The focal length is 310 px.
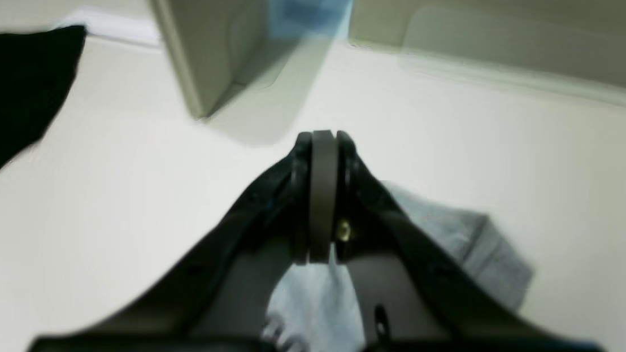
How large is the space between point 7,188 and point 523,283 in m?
0.472

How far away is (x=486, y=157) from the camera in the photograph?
322 mm

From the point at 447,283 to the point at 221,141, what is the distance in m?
0.307

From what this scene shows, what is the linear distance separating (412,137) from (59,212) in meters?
0.353

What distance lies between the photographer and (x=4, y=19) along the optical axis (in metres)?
0.481

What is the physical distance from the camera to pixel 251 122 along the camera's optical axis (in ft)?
1.153

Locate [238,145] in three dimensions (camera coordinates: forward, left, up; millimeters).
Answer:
(331, 80, 33)

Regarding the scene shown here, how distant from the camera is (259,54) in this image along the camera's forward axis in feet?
1.391

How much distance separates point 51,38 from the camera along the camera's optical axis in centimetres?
44.8

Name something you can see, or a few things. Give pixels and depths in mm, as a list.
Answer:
- box (211,36): 314 mm

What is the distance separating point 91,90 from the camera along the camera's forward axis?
382 mm

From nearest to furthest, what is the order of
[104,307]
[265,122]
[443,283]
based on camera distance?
1. [443,283]
2. [104,307]
3. [265,122]

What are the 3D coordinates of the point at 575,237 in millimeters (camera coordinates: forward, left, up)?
(269, -239, -56)

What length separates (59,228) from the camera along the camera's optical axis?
274mm

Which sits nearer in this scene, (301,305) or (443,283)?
(443,283)

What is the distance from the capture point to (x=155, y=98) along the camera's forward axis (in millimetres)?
375

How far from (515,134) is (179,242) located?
1.214 ft
